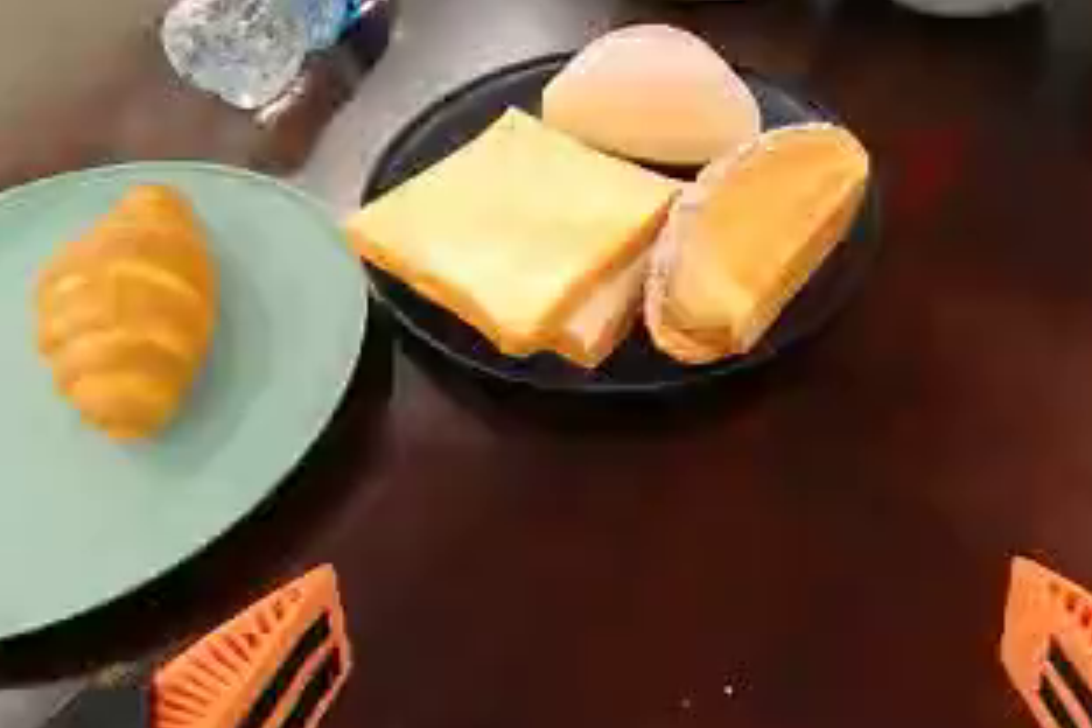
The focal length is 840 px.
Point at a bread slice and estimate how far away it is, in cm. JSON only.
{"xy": [526, 215], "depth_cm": 37.5}
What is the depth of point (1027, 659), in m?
0.171
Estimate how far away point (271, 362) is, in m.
0.364
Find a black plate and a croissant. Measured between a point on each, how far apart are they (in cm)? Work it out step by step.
Black plate: at (474, 355), depth ≈ 35.9 cm
Croissant: at (124, 299), depth ≈ 33.9 cm
Gap across the image ≈ 13.9 cm
Depth gap = 35.9 − 33.9 = 2.0 cm
Straight-line distance = √(gap across the image² + depth gap²) = √(13.9² + 2.0²) = 14.0 cm
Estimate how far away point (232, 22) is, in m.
0.462
